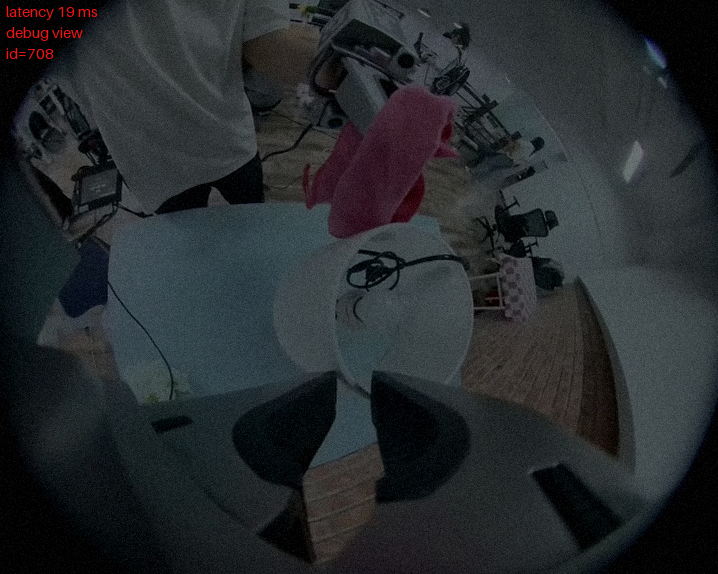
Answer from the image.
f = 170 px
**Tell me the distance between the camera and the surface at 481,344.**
The surface at 481,344 sits about 41.2 inches away.

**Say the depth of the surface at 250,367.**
Around 14.1 inches.

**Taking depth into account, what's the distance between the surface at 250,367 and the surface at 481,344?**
Roughly 54.9 inches.

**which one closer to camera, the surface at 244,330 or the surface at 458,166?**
That's the surface at 244,330.

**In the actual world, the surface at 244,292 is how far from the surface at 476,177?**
The distance is about 163.5 inches.

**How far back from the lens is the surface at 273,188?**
45.2 inches, roughly.

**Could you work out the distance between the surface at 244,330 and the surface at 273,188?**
Best guess: 48.6 inches.

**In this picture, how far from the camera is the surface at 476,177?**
Its depth is about 104.6 inches.

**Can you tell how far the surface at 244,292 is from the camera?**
It's 14.8 inches away.

